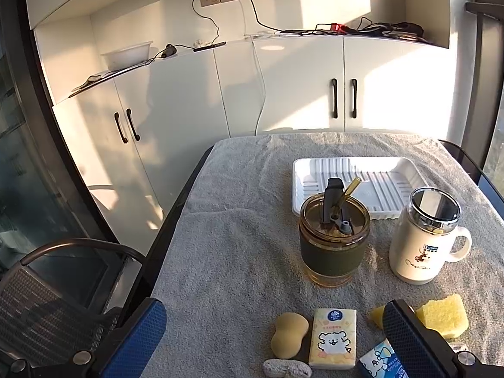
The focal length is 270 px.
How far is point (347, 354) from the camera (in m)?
0.265
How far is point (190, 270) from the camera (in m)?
0.412
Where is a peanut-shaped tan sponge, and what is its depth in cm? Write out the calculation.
Position in the image: (291, 324)
Edges: (274, 333), (302, 338)
Apparent size = √((302 − 274)² + (338 − 333)²) = 28 px
Real size ≈ 3.2 cm
Depth = focal length × real size / apparent size = 270 × 3.2 / 28 = 30.9 cm
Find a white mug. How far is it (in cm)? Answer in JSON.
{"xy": [427, 229], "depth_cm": 28.7}
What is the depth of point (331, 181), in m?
0.305
